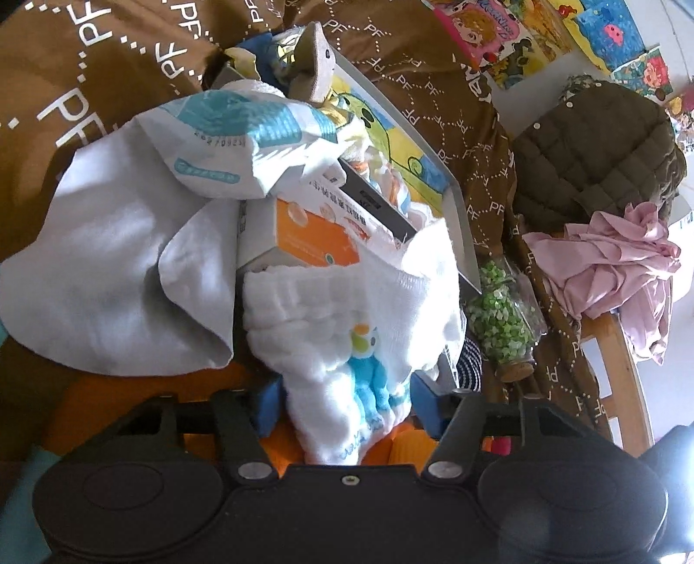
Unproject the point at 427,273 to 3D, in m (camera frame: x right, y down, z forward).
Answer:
(0.036, -0.012, 0.148)

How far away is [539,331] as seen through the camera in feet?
1.302

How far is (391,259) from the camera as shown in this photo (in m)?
0.133

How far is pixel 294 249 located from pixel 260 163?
4.8cm

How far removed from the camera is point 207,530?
40mm

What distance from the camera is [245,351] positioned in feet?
0.459

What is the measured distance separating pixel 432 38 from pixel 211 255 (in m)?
0.679

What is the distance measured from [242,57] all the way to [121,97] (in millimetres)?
115

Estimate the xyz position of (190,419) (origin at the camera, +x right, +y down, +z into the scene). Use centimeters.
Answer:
(-4.7, 3.5, 8.3)

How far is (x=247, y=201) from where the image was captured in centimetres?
16.2

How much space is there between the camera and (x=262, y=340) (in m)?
0.134

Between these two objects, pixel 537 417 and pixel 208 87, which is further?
pixel 208 87

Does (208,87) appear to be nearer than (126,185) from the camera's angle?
No

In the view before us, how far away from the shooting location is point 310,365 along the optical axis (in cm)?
13.6

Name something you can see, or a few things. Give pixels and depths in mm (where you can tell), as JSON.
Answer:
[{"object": "white towel", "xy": [347, 347]}, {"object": "pink garment", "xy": [607, 269], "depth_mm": 533}, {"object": "grey-white cloth", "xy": [116, 277], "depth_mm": 93}, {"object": "padded olive jacket", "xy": [594, 147], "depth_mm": 647}, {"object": "orange-white box", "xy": [316, 234], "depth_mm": 165}]

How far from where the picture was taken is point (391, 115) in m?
0.441

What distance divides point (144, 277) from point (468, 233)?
426 mm

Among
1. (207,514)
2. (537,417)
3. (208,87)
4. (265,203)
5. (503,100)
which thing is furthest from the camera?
(503,100)
